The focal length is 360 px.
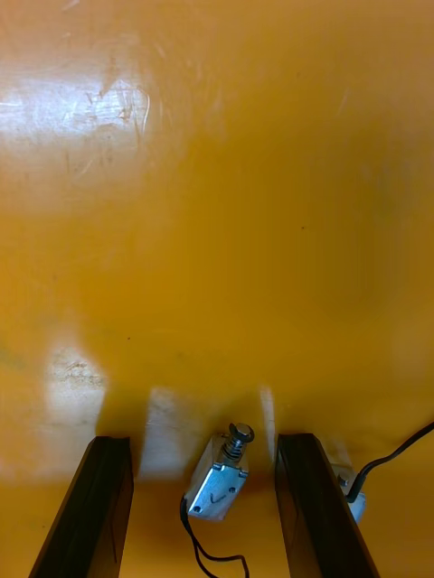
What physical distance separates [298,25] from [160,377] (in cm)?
8.2

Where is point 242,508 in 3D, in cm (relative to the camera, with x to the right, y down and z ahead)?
(1.1, 7.0, 10.9)

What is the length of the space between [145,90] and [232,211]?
29mm

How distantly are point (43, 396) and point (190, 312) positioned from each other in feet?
0.155

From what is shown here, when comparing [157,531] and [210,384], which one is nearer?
[210,384]

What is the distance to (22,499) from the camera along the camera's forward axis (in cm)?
10.9

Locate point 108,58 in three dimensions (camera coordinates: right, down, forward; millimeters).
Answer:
(-19, -42, 66)

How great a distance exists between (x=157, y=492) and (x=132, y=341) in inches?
2.09

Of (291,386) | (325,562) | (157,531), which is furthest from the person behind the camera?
(157,531)

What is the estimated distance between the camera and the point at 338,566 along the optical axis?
0.211 ft

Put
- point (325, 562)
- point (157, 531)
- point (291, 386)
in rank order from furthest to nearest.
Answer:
point (157, 531)
point (291, 386)
point (325, 562)

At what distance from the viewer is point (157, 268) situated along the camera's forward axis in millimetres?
81

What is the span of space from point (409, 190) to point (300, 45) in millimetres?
36

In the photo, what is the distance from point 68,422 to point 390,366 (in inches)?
3.42

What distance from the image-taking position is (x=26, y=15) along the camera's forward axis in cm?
6.4

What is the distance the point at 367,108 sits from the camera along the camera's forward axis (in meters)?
0.068

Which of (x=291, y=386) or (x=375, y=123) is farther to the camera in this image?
(x=291, y=386)

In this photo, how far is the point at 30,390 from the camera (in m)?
0.094

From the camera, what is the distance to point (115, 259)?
0.263ft

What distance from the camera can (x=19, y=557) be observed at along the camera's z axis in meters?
0.119

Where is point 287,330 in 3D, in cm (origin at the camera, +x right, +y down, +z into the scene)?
(1.9, 1.2, 8.6)

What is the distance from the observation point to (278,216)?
76 mm

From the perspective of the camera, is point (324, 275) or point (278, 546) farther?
point (278, 546)
